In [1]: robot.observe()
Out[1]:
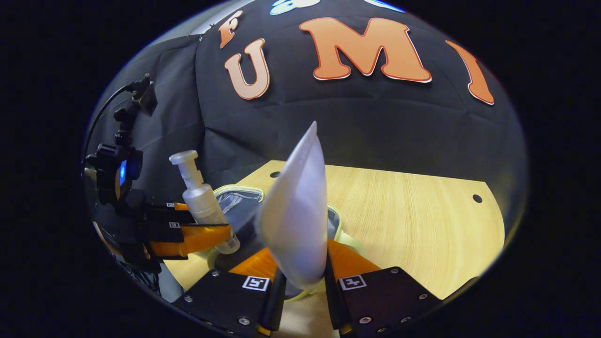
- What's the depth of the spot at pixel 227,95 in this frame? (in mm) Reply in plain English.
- Depth: 610mm.
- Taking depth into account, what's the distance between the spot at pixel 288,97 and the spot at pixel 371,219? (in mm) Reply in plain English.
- About 563mm apart.
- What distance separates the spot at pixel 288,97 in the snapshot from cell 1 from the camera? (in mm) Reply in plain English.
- Estimated at 520mm.
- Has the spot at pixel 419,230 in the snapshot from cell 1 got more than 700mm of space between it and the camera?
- No.
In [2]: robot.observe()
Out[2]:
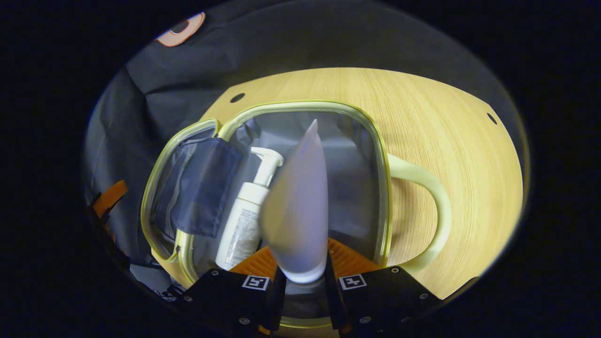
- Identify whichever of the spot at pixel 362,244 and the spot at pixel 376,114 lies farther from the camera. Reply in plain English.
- It would be the spot at pixel 376,114.
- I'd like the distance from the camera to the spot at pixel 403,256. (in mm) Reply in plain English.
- Around 163mm.
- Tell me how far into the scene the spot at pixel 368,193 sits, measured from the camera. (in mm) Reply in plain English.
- 189mm from the camera.
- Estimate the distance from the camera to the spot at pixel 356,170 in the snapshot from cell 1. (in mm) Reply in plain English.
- 615mm.
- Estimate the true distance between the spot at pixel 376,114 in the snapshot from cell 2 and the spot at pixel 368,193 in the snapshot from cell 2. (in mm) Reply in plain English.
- I get 202mm.
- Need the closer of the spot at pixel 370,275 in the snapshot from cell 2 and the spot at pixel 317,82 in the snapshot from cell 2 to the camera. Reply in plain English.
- the spot at pixel 370,275 in the snapshot from cell 2
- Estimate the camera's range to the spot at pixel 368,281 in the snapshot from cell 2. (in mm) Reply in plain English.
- Maybe 61mm.
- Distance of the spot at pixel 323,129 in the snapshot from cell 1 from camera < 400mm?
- No.
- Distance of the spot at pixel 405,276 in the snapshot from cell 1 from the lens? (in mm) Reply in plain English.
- Depth: 60mm.
